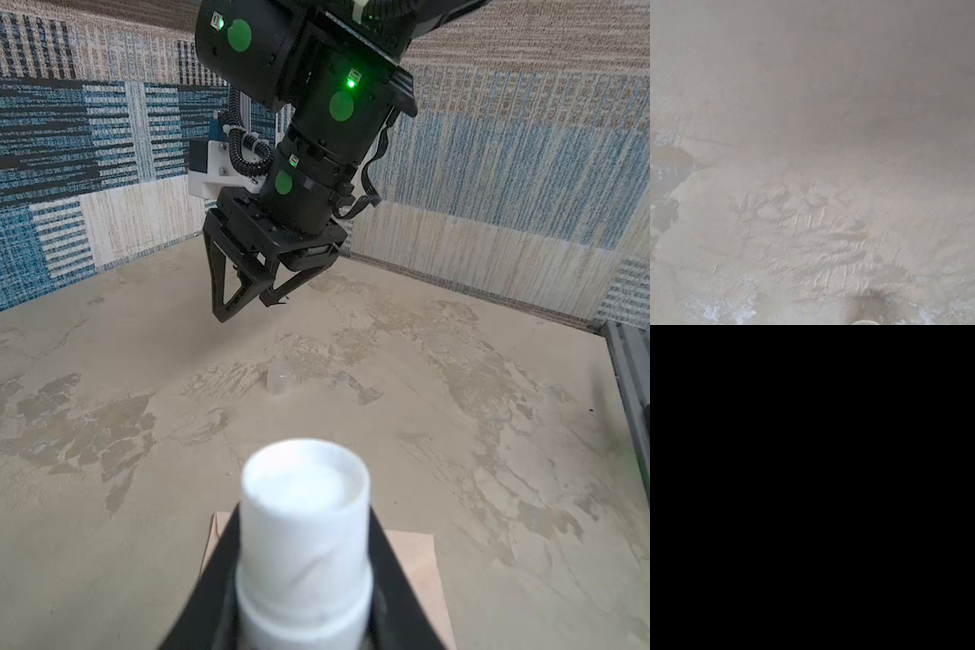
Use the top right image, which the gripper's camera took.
The scene depth at point 929,226 is 17.4 cm.
From the viewpoint of this photo, point 696,195 is 18.9 cm away.
In this image, the depth of point 662,137 is roughly 19.3 cm.
The photo places point 679,89 at a depth of 19.3 cm.
The z-distance from the camera to point 674,181 is 19.1 cm.
